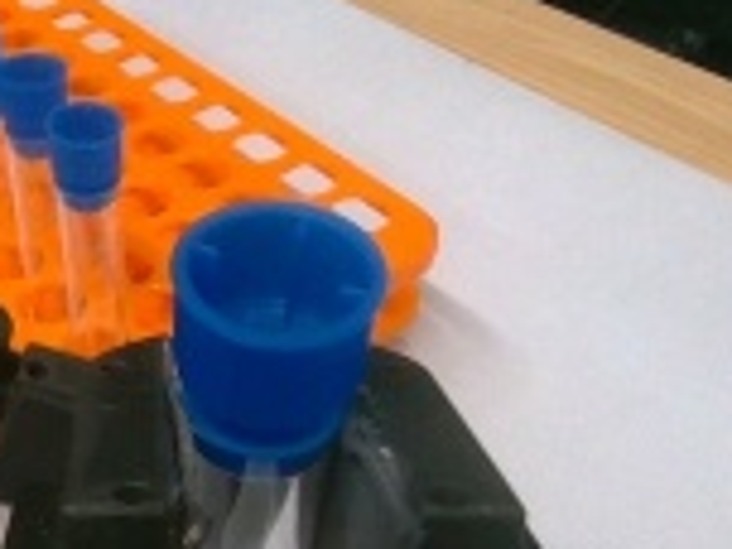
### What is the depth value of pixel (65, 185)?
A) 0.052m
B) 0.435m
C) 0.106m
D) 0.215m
D)

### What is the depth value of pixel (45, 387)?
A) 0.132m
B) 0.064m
A)

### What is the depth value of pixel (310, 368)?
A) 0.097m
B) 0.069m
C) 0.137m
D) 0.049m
B)

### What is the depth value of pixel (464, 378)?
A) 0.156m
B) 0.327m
B)

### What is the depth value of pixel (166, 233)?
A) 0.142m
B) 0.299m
B)

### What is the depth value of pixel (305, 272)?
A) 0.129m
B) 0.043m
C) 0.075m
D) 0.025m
C)

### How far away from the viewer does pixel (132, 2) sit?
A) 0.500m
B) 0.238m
A)

